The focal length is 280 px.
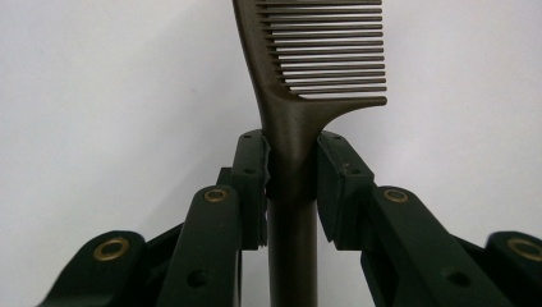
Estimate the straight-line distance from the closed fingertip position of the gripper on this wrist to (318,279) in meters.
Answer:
0.072

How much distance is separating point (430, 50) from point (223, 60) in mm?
138

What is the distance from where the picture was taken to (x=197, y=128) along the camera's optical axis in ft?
0.551

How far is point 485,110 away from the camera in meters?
0.175

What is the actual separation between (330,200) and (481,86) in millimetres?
161

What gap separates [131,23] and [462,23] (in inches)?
8.88

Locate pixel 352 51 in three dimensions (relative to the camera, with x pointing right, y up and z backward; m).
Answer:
(0.027, 0.034, -0.093)

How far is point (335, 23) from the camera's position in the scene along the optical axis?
92 millimetres

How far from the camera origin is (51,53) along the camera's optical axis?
178 mm

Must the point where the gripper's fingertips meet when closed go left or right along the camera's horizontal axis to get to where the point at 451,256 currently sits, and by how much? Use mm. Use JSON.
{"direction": "right", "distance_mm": 25}

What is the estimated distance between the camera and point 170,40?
0.182m

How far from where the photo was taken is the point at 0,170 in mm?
159

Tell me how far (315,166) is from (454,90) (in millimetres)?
136

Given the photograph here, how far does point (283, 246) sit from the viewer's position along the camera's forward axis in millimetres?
100

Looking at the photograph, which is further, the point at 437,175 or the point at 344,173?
the point at 437,175

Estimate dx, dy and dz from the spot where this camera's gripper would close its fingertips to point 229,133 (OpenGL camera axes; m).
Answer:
(-0.035, 0.020, -0.054)

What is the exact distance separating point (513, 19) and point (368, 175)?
0.207 metres

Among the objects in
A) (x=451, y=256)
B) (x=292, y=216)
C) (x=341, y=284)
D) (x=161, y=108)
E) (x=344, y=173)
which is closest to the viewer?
(x=451, y=256)

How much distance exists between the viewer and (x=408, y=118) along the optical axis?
17.2 cm

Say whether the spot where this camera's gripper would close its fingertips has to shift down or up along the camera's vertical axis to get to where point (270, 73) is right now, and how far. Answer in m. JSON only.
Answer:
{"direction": "up", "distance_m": 0.034}

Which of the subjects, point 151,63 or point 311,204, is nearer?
point 311,204

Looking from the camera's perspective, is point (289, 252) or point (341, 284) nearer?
point (289, 252)

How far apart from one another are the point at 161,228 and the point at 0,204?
3.62 inches

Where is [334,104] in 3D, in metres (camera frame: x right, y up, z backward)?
(0.022, 0.017, -0.095)

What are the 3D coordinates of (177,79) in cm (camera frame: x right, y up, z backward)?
(-6.0, 4.7, -17.5)

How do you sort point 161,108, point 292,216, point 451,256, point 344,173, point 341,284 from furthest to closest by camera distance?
point 161,108
point 341,284
point 292,216
point 344,173
point 451,256

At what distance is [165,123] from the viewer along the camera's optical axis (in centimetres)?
16.8
